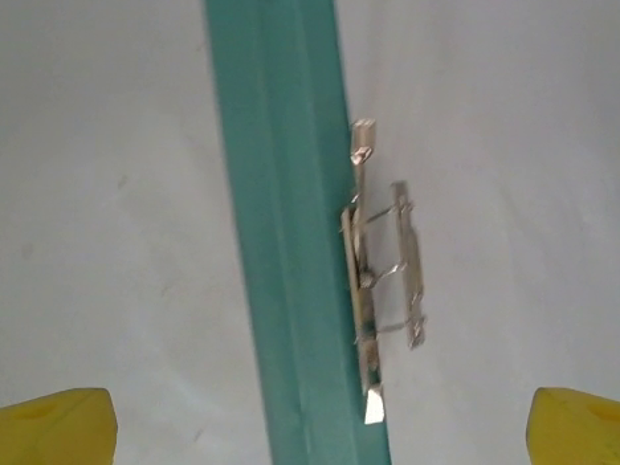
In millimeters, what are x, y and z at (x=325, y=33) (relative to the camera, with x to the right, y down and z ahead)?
(6, -84, 217)

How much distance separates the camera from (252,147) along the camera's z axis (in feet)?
0.669

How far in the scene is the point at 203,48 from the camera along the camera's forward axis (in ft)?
0.633

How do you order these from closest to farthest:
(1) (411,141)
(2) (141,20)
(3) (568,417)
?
(3) (568,417)
(2) (141,20)
(1) (411,141)

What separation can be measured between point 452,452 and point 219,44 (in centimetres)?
22.0

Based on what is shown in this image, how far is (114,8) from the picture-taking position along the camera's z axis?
0.178 meters

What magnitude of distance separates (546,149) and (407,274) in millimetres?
117

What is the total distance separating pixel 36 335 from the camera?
0.172 metres

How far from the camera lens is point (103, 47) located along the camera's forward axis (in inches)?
6.97

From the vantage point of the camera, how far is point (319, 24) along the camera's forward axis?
21.5 cm

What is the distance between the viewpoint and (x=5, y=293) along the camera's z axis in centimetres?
16.7

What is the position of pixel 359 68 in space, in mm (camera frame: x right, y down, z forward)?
(22, -72, 226)

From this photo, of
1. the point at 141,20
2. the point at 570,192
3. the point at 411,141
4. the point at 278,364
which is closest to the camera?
the point at 141,20

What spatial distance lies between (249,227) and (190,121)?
0.046 m

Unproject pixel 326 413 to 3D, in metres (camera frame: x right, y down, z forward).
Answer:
(0.007, 0.078, 0.226)

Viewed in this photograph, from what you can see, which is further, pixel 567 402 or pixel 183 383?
pixel 183 383

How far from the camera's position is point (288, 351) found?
21.5 centimetres

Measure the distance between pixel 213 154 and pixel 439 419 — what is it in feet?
0.551

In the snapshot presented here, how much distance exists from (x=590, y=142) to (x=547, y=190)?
0.048 meters

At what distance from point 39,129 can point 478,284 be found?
208 mm

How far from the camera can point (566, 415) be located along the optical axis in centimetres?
8.0

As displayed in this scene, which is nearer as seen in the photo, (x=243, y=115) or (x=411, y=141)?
(x=243, y=115)

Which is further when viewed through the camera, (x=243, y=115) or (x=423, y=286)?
(x=423, y=286)
